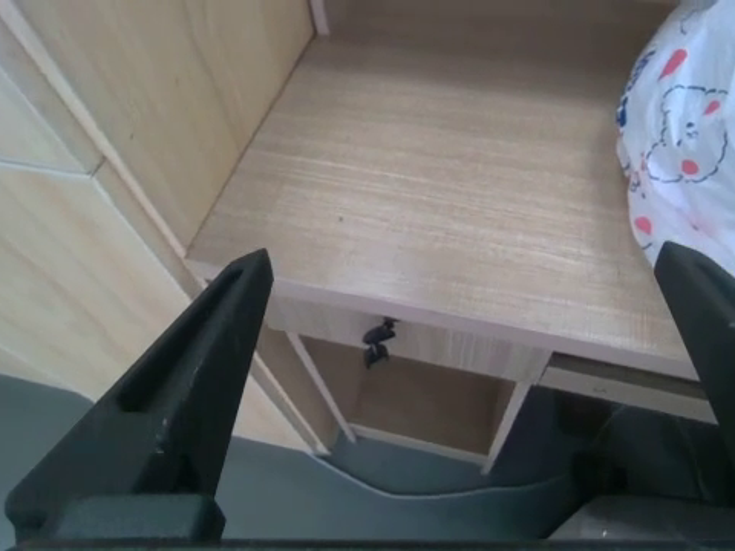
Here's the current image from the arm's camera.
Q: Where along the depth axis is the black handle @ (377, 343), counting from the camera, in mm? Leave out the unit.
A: 452
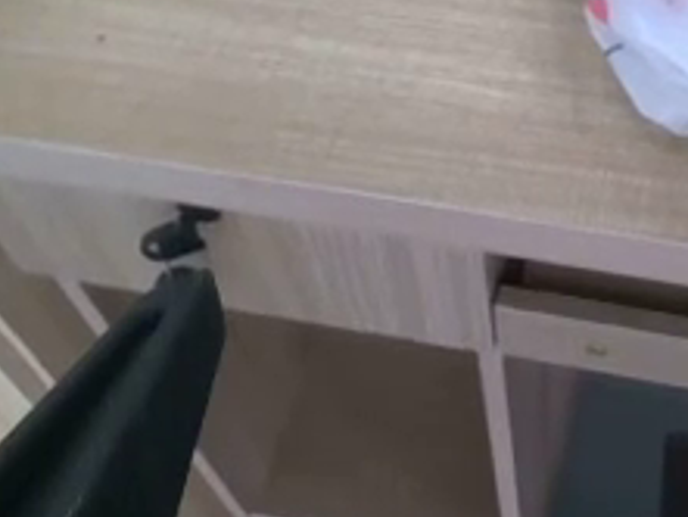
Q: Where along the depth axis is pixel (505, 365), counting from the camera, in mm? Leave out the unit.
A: 614
